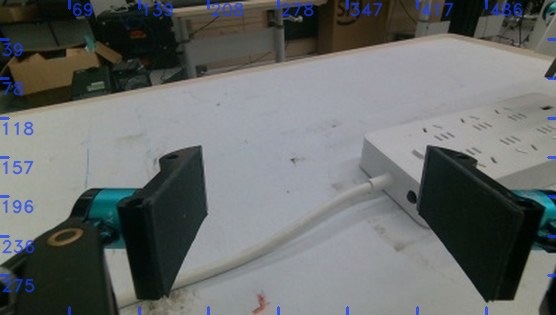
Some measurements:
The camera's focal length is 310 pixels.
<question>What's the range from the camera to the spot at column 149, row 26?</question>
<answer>2.332m.</answer>
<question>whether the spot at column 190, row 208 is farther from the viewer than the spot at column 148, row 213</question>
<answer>Yes.</answer>
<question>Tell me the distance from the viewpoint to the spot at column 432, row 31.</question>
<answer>2.050m.</answer>
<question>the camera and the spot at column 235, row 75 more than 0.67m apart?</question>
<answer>No.</answer>
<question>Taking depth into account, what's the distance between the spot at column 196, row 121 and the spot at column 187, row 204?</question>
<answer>0.277m.</answer>
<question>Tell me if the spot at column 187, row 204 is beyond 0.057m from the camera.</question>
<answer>Yes.</answer>
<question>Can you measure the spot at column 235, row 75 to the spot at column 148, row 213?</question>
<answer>0.430m.</answer>
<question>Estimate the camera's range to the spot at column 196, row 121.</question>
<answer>0.350m.</answer>
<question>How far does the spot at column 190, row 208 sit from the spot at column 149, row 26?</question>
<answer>2.633m.</answer>
